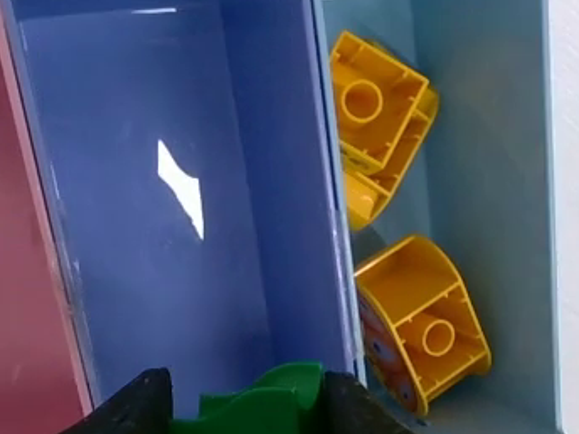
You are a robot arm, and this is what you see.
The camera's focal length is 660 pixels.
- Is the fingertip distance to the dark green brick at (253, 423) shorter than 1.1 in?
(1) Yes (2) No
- 1
